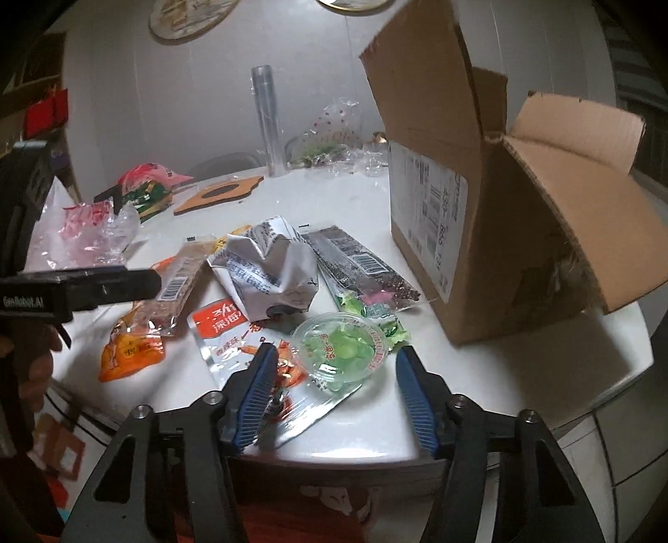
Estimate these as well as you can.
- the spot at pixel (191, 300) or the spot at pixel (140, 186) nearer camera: the spot at pixel (191, 300)
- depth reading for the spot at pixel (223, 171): 37.1 inches
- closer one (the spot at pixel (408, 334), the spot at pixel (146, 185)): the spot at pixel (408, 334)
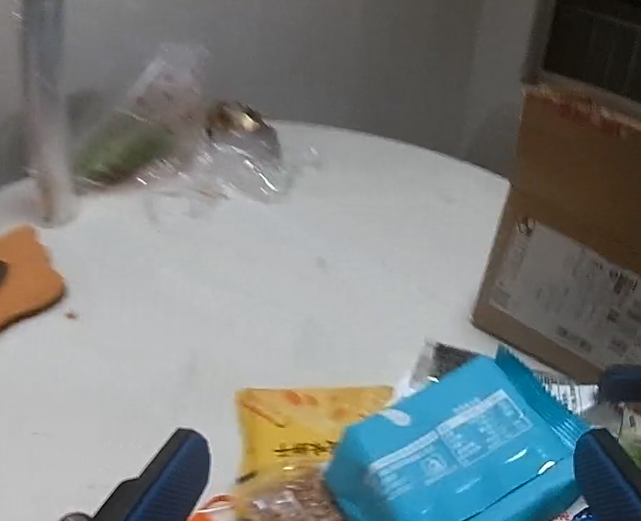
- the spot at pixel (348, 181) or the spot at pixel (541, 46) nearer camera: the spot at pixel (348, 181)
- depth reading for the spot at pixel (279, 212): 18.7 inches
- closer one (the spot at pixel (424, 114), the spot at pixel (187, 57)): the spot at pixel (187, 57)
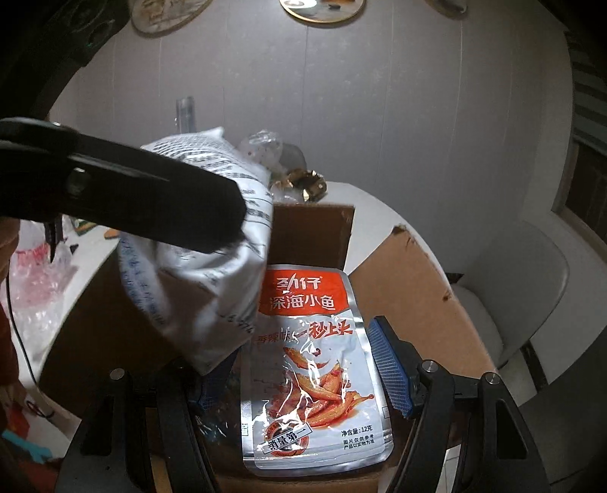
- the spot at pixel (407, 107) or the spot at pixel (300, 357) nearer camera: the spot at pixel (300, 357)
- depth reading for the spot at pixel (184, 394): 2.4 inches
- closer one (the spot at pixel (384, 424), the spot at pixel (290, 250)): the spot at pixel (384, 424)
